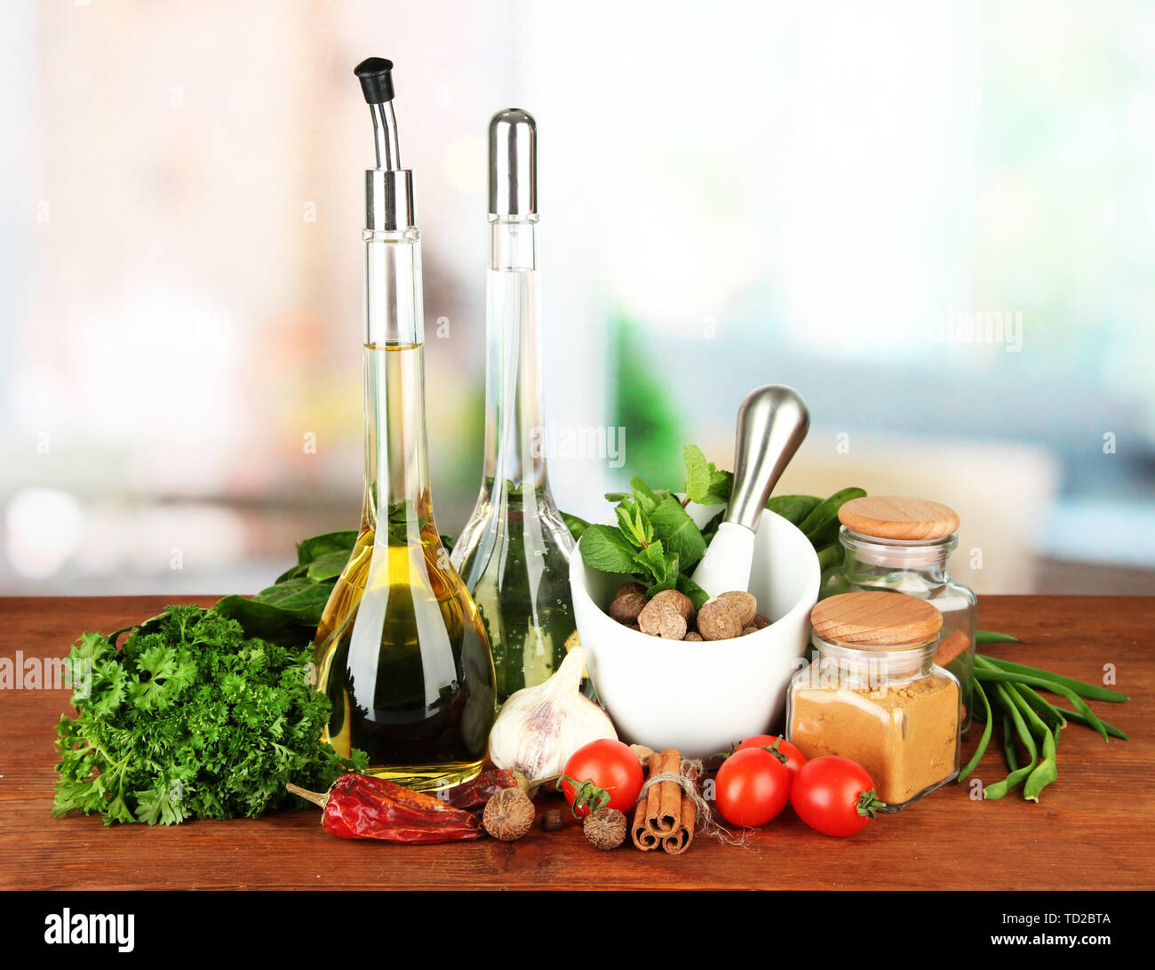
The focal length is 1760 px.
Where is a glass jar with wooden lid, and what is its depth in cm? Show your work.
Location: (912, 569)
Endpoints: (861, 500), (969, 726)
Size in pixels = √((969 − 861)² + (726 − 500)²) = 250 px
Physical size ≈ 11.7 cm
Distance = focal length × physical size / size in pixels = 1760 × 11.7 / 250 = 82.4 cm
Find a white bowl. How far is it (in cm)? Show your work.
Location: (711, 669)
Endpoints: (601, 701), (816, 600)
Size in pixels = √((816 − 601)² + (701 − 600)²) = 238 px
Physical size ≈ 10.5 cm
Distance = focal length × physical size / size in pixels = 1760 × 10.5 / 238 = 77.6 cm
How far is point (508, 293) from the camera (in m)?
0.812
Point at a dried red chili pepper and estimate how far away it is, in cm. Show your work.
Location: (388, 812)
Endpoints: (289, 789), (483, 832)
Size in pixels = √((483 − 289)² + (832 − 789)²) = 199 px
Physical size ≈ 8.2 cm
Distance = focal length × physical size / size in pixels = 1760 × 8.2 / 199 = 72.5 cm
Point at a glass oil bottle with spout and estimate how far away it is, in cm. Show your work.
Location: (401, 555)
Endpoints: (378, 58), (412, 786)
Size in pixels = √((412 − 378)² + (786 − 58)²) = 729 px
Physical size ≈ 31.5 cm
Distance = focal length × physical size / size in pixels = 1760 × 31.5 / 729 = 76.0 cm
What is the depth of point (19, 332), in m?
1.078
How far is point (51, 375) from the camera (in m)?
1.087
